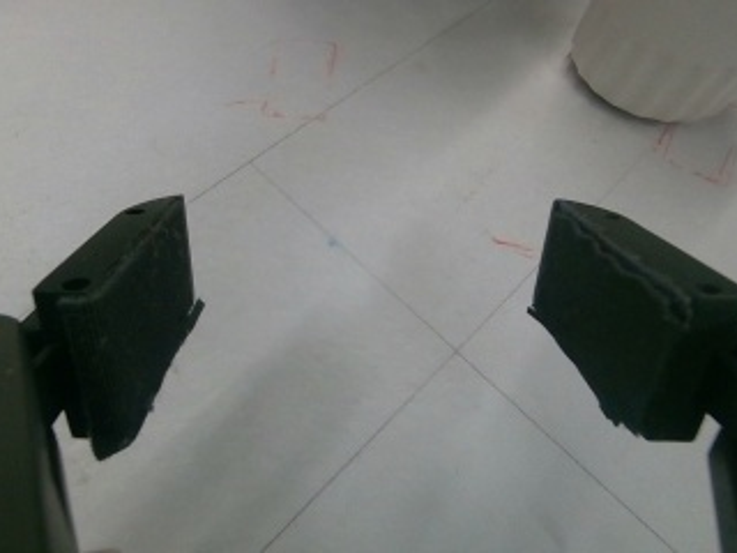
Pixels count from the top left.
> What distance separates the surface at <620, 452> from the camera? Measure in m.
0.136
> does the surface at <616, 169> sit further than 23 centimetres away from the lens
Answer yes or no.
No.
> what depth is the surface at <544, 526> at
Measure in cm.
12.5
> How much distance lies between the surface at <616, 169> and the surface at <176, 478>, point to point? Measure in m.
0.173
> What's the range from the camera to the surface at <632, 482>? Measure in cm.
13.3
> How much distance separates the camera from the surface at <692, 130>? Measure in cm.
19.5
